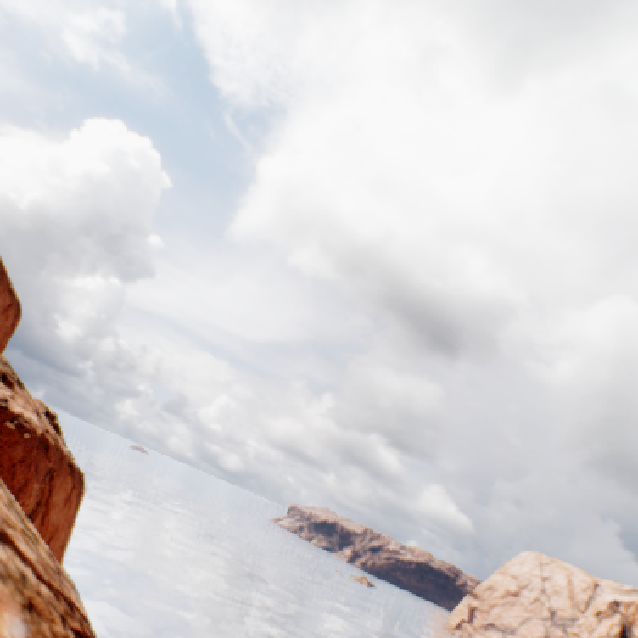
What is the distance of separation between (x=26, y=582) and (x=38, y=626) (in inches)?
24.3

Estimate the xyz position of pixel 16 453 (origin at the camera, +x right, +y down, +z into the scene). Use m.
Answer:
(-9.66, 4.30, 15.75)

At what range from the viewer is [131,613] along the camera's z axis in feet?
164

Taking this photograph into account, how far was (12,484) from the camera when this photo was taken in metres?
15.9

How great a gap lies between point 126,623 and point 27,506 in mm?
38268

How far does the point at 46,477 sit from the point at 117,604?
39.3 meters

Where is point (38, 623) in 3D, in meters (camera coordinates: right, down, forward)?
(-2.99, 3.24, 5.21)

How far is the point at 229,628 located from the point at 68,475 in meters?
45.3

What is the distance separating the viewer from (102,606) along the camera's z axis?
1901 inches

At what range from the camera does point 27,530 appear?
23.7ft

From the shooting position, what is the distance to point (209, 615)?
61.4m

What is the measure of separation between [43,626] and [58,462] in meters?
20.0

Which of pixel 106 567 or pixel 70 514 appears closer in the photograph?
pixel 70 514

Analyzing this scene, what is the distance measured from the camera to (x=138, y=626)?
4754 cm

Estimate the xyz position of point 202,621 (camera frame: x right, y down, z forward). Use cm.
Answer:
(-1328, 3395, 5768)

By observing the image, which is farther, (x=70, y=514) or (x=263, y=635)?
(x=263, y=635)

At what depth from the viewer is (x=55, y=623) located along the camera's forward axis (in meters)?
5.52

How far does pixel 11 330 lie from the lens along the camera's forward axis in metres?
35.5

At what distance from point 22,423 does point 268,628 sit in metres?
62.3

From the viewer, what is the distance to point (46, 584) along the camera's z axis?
5.99 meters
